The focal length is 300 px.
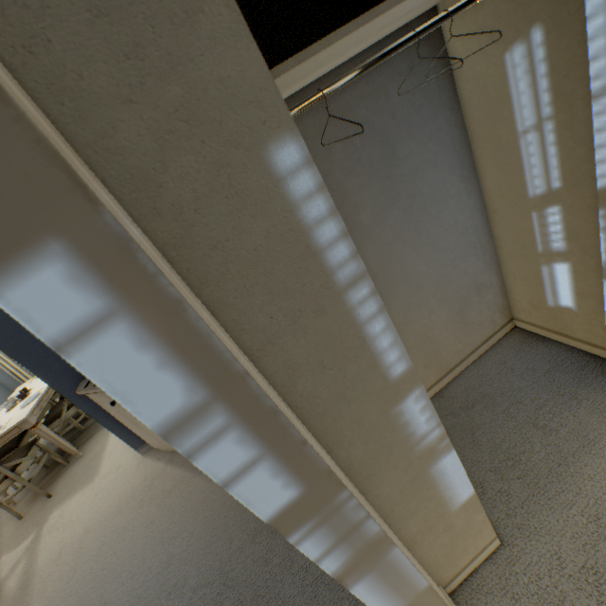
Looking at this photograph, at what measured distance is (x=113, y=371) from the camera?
0.40 metres

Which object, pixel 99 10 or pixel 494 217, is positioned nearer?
pixel 99 10

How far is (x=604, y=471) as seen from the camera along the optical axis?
4.08ft

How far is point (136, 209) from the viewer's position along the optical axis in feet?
1.48

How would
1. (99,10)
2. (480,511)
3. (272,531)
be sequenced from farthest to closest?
(272,531), (480,511), (99,10)

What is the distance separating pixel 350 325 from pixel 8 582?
386cm

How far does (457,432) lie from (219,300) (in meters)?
1.65

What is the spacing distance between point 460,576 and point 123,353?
154 centimetres

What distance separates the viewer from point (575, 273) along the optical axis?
1.42 meters

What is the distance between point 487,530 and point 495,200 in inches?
57.8

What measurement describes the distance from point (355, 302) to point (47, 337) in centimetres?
50

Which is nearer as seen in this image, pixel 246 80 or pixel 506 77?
pixel 246 80

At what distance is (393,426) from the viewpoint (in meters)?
0.79

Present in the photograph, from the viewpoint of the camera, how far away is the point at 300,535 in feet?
2.07

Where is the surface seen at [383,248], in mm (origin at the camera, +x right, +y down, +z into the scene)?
(390, -262, 1459)

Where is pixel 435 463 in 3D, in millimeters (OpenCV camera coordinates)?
(397, 482, 910)

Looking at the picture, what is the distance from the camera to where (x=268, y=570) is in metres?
1.58

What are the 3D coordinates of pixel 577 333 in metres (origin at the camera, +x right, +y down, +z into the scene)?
(1.47, 0.16, 1.62)

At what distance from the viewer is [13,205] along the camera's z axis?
320 millimetres

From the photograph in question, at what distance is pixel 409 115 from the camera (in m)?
1.31

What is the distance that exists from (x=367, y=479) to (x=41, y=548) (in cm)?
346

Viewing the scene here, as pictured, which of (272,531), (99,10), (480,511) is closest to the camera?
(99,10)

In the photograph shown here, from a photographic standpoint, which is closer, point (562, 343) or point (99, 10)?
point (99, 10)
